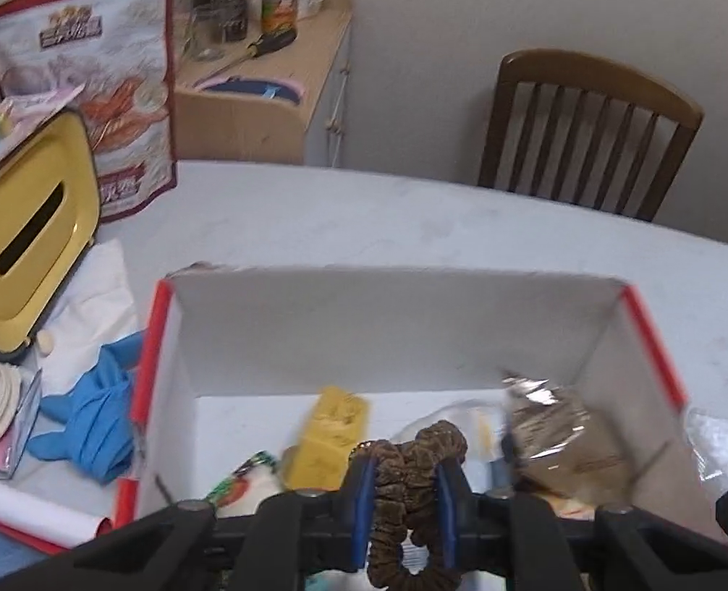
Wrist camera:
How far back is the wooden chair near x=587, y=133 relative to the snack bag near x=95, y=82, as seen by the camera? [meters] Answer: 0.672 m
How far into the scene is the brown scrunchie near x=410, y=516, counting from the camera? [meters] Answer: 0.142 m
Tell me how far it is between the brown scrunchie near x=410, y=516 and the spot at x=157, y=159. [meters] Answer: 0.444 m
